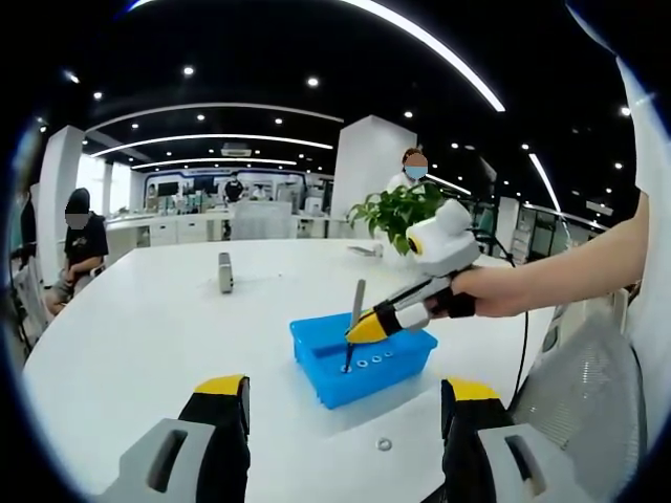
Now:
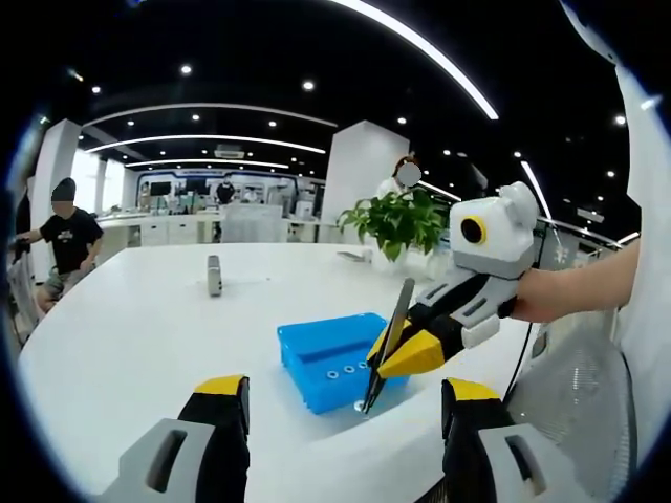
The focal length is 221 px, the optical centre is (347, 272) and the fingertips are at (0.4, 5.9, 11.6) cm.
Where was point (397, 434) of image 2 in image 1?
[412, 427]
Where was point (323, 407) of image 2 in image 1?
[336, 401]
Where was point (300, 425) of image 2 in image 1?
[314, 420]
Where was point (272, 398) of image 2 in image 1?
[284, 394]
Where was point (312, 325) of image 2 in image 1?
[325, 319]
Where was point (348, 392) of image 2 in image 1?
[362, 386]
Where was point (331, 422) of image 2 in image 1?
[345, 417]
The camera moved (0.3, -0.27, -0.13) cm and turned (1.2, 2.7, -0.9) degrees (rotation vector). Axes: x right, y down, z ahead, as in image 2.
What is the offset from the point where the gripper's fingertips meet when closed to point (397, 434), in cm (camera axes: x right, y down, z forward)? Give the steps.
Match in image 1: (412, 427)
Lens distortion: too large to triangulate
Depth by eye ~ 18.9 cm
Right of the camera ~ 5.5 cm
Down from the camera ~ 17.5 cm
From the fingertips = (right, down, depth) - fingertips = (5.5, 17.5, 18.9) - (0.4, 5.9, 11.6) = (5.1, 11.6, 7.3) cm
Would closing now pinch that exact spot? no
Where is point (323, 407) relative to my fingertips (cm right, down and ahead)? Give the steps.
Match in image 1: (336, 401)
Lens distortion: too large to triangulate
Depth by eye ~ 20.5 cm
Right of the camera ~ -2.6 cm
Down from the camera ~ 14.4 cm
From the fingertips = (right, down, depth) - fingertips = (-2.6, 14.4, 20.5) - (0.4, 5.9, 11.6) = (-3.0, 8.5, 8.9) cm
Would closing now pinch that exact spot? no
